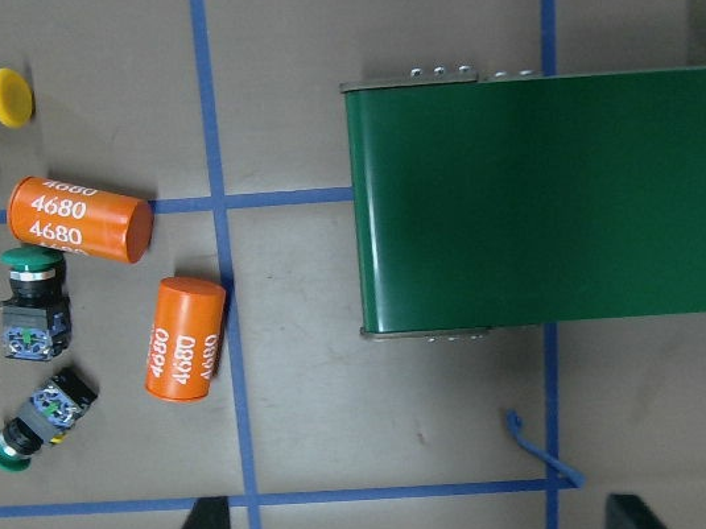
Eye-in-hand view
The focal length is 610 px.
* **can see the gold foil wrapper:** no
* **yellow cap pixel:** [7, 93]
